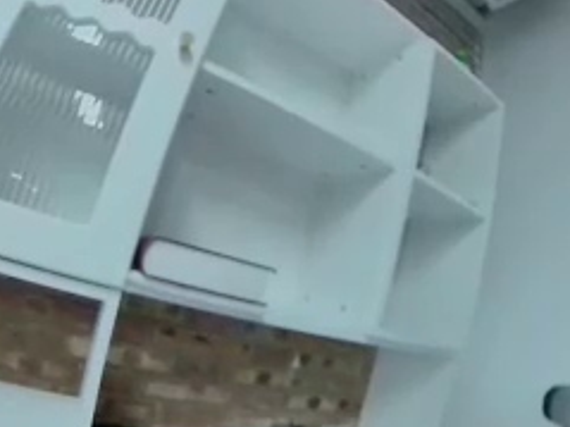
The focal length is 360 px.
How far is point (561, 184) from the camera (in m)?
0.91
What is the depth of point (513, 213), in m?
1.03
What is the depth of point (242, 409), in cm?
84.2
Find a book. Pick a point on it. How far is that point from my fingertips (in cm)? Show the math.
Where the fingertips would meet: at (313, 421), depth ≈ 11.0 cm
Book: at (206, 273), depth ≈ 45.0 cm
Forward = object depth - fingertip depth = 45.0 - 11.0 = 34.0 cm
Right of the fingertips ≈ -11.3 cm
Down from the fingertips ≈ -3.2 cm
Straight-line distance = √(forward² + right² + down²) = √(34.0² + (-11.3)² + (-3.2)²) = 36.0 cm
